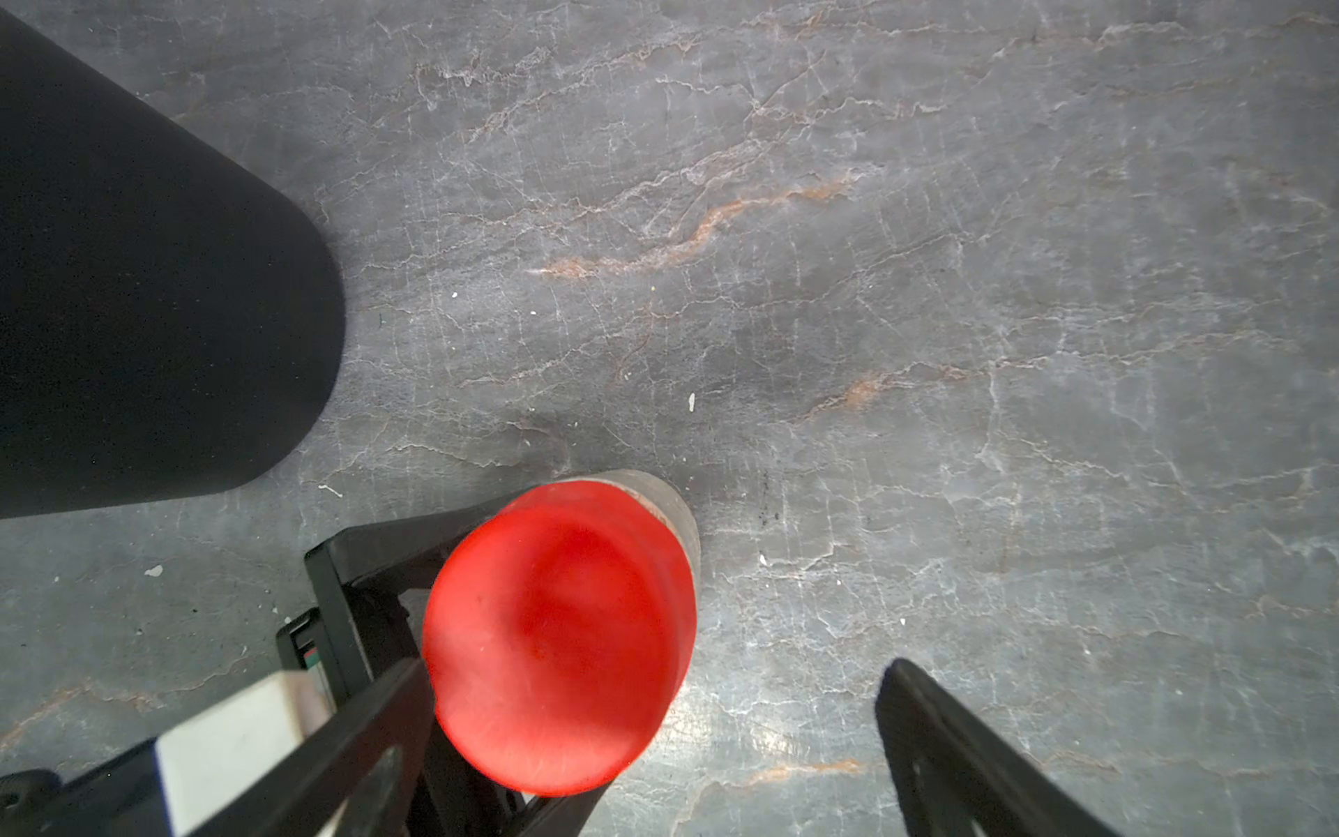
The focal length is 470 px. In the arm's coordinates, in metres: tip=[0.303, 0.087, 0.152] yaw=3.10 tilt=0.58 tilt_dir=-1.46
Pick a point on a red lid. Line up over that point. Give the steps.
Red lid: pixel (560, 626)
Going straight down, the gripper lands at: (665, 653)
Error right in the image: about -0.025 m
Error up in the image: about 0.006 m
Image right, in the arm's axes = (cos(yaw), sin(yaw)) = (cos(3.10), sin(3.10)) = (-0.999, 0.042)
Image up, in the arm's axes = (-sin(yaw), cos(yaw)) = (-0.042, -0.999)
Move = error right * image right + error up * image up = -0.025 * (-0.999, 0.042) + 0.006 * (-0.042, -0.999) = (0.025, -0.007) m
Target = tip + move = (0.303, 0.087) + (0.025, -0.007) = (0.328, 0.080) m
Length of the move = sqrt(0.025^2 + (-0.007)^2) = 0.026 m
Lined up already (within 0.02 m)? 0.026 >= 0.02, so no
